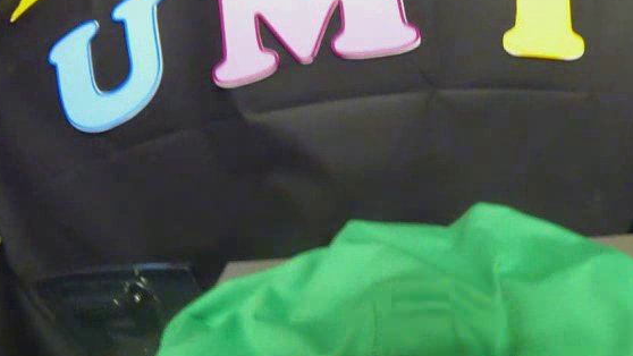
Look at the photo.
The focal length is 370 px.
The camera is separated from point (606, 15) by 46 centimetres.
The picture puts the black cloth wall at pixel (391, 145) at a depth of 65 centimetres.
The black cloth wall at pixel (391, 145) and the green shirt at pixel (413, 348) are 54 centimetres apart.
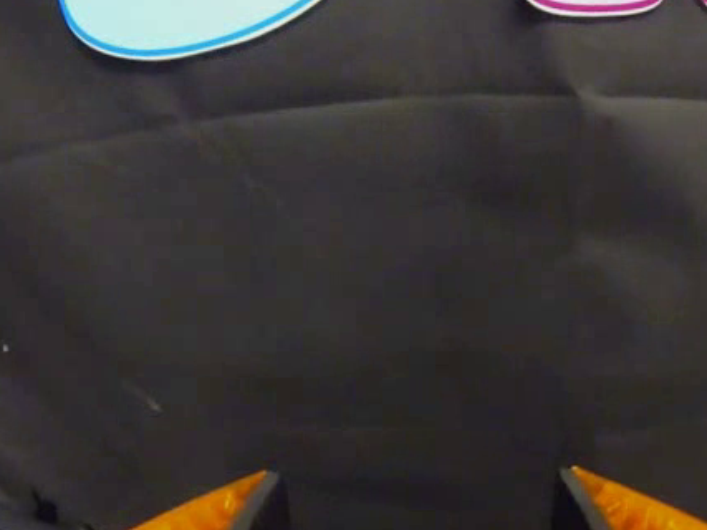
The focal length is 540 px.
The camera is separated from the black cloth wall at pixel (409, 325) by 48 centimetres.
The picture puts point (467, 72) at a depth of 37 centimetres.
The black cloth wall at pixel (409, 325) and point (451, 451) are 19 centimetres apart.
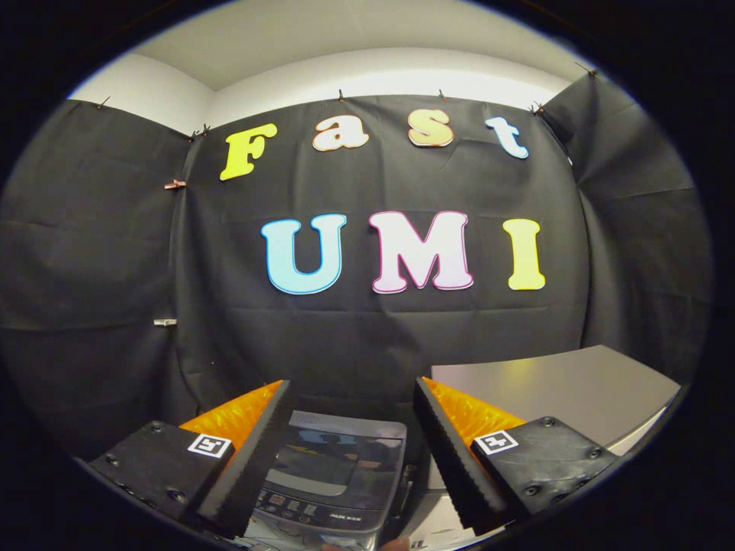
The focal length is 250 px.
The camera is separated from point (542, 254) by 77 centimetres.
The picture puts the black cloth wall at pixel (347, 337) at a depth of 81 centimetres.
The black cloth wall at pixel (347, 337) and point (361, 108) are 114 centimetres apart.
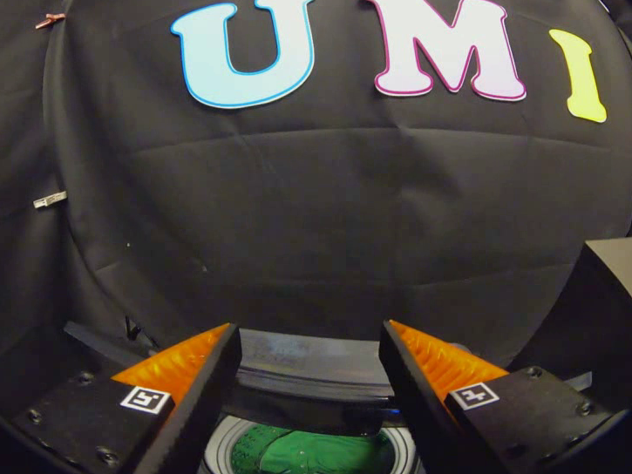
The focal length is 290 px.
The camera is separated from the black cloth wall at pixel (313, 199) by 56 centimetres.
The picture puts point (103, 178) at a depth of 58 centimetres.
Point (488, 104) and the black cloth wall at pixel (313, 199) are 43 centimetres apart.
